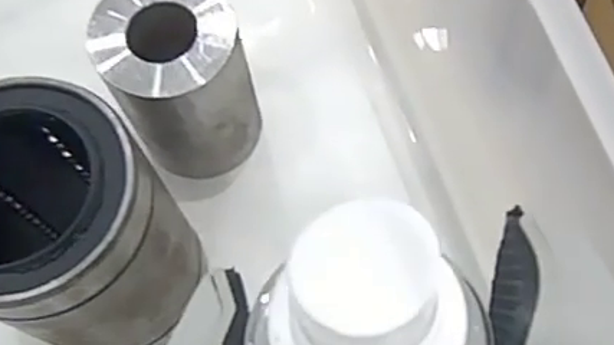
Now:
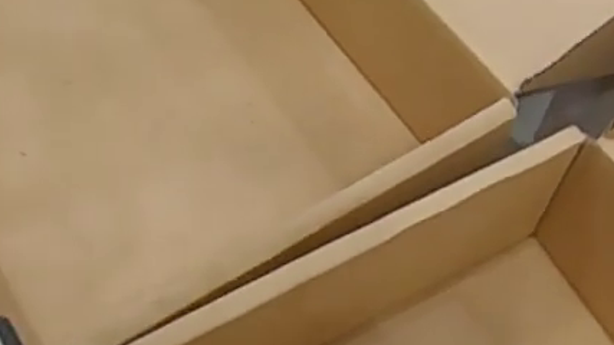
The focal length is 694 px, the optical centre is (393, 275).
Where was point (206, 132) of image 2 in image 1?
out of view
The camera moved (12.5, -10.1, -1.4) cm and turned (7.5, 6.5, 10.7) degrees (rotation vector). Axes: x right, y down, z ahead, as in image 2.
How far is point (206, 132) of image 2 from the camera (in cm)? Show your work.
In image 1: out of view, so can't triangulate
Depth by eye ≈ 30.6 cm
